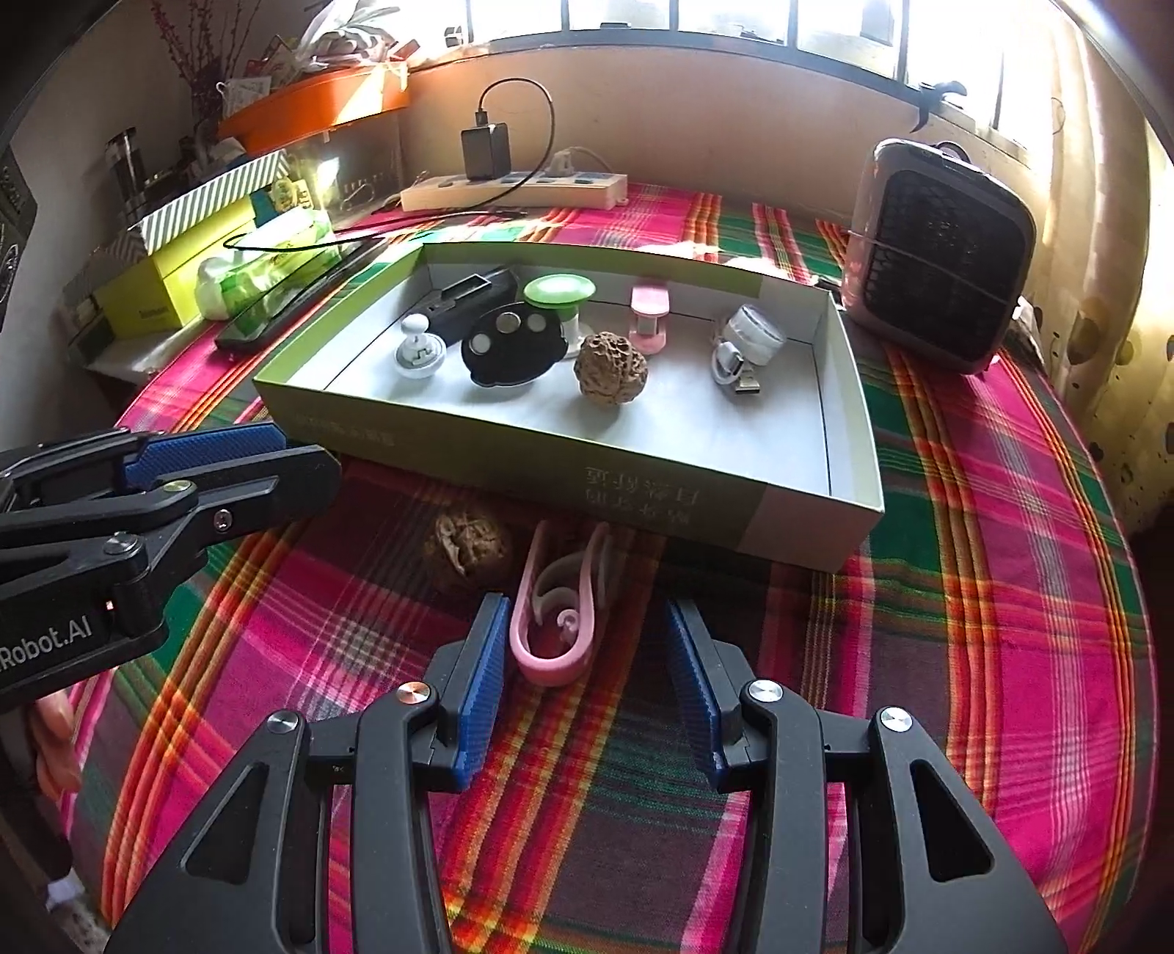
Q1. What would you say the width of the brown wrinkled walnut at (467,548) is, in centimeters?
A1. 2.5 cm

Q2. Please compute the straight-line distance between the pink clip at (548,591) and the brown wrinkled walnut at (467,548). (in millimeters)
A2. 28 mm

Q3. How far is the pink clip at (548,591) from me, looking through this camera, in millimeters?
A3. 131 mm

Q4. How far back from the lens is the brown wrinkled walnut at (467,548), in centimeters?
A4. 12.0 cm

